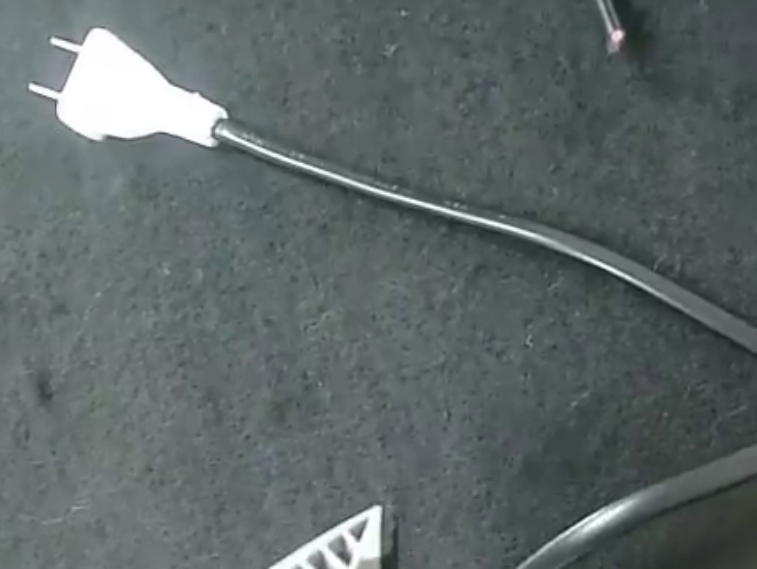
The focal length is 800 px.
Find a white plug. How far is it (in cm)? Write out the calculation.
Pixel: (115, 96)
Endpoints: (101, 138), (151, 65)
Apparent size = sqrt((151 - 101)^2 + (138 - 65)^2) = 88 px
True size ≈ 2.1 cm
Depth = focal length * true size / apparent size = 800 * 2.1 / 88 = 19.1 cm
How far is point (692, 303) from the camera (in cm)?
14.9
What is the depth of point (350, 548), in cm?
11.4
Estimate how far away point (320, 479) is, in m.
0.169
